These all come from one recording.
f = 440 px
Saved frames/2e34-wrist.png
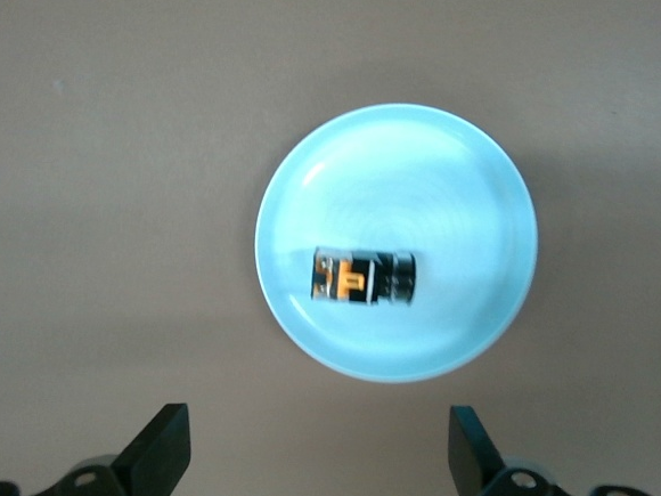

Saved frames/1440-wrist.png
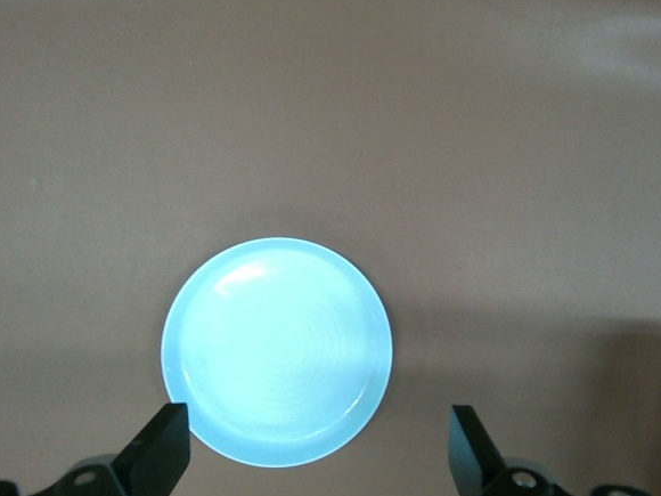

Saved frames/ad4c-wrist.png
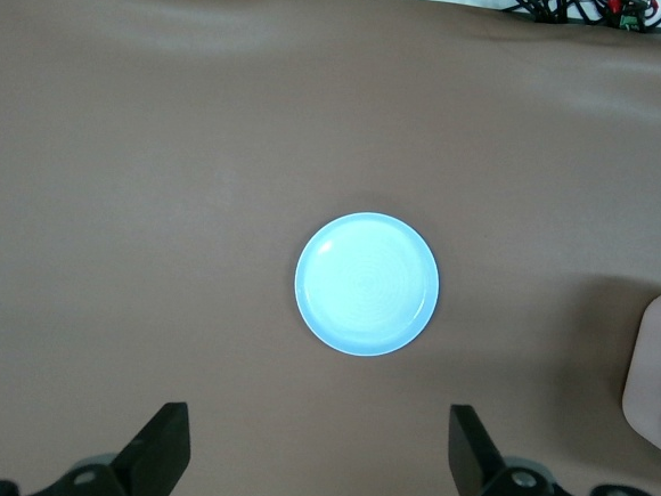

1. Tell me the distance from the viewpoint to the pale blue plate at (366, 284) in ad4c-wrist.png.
0.58 meters.
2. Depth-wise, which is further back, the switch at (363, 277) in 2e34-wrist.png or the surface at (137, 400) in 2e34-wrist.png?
The surface at (137, 400) in 2e34-wrist.png.
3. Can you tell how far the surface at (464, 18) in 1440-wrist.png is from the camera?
0.40 meters.
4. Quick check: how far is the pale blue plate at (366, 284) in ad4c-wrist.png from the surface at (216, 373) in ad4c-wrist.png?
0.23 meters.
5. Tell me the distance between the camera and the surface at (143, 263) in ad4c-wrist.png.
0.60 meters.
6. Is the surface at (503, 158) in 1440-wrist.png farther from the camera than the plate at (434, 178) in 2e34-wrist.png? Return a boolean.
True
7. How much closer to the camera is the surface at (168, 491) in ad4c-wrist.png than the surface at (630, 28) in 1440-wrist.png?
0.28 meters.
